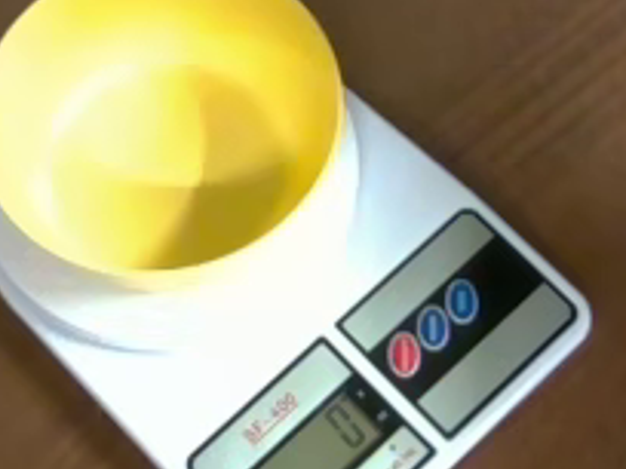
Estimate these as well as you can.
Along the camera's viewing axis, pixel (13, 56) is thirty-three centimetres out.
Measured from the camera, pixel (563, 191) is forty-one centimetres away.
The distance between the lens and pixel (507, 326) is thirty-seven centimetres.
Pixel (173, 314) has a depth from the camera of thirty-five centimetres.
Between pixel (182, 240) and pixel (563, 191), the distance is fifteen centimetres.
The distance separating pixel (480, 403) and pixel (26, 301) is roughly seventeen centimetres.
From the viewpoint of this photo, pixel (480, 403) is thirty-six centimetres away.
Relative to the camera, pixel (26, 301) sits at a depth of thirty-six centimetres.
